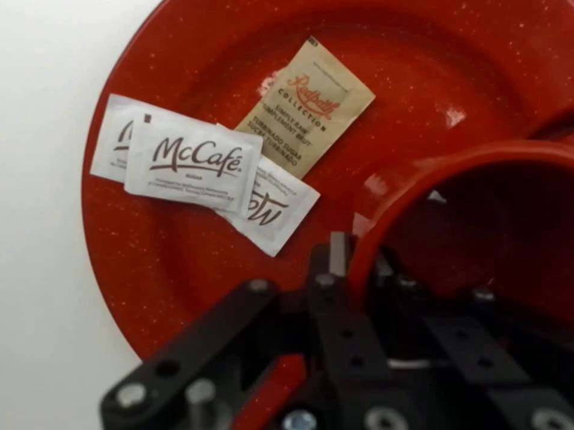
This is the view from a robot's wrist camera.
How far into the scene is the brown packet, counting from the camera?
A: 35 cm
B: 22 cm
B
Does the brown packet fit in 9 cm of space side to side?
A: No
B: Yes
B
